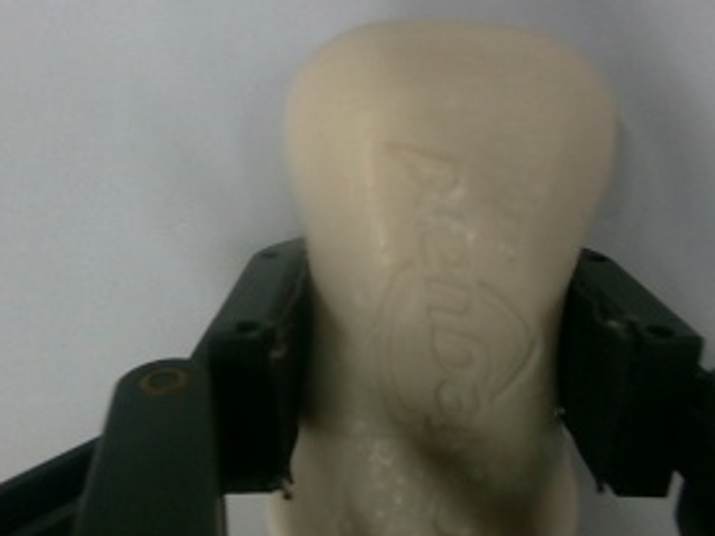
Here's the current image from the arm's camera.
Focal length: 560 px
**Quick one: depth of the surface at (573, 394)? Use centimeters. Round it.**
It's about 8 centimeters away.

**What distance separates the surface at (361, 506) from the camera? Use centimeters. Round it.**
Close to 8 centimeters.

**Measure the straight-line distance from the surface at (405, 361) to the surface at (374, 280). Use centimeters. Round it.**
roughly 1 centimeter

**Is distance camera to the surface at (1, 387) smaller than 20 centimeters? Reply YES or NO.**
YES

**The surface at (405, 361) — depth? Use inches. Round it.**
Somewhere near 3 inches.

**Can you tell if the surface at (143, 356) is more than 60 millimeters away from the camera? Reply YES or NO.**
YES

